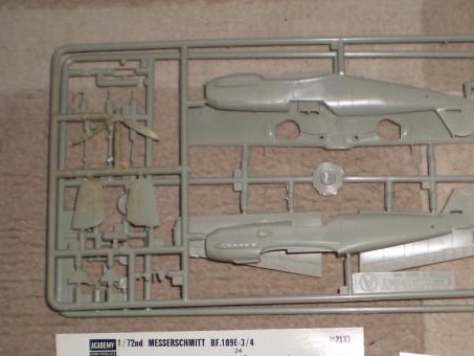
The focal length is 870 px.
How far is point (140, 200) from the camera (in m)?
0.360
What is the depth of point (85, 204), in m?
0.360
